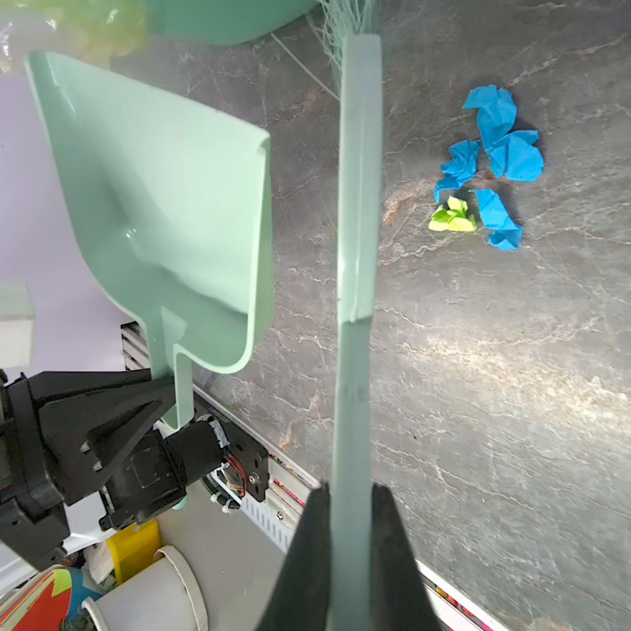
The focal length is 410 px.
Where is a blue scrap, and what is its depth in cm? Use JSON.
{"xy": [495, 218], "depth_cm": 24.0}
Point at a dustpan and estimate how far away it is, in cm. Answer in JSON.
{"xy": [160, 162], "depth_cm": 20.0}
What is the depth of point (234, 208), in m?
0.185
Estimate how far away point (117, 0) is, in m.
0.230
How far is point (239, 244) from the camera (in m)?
0.199
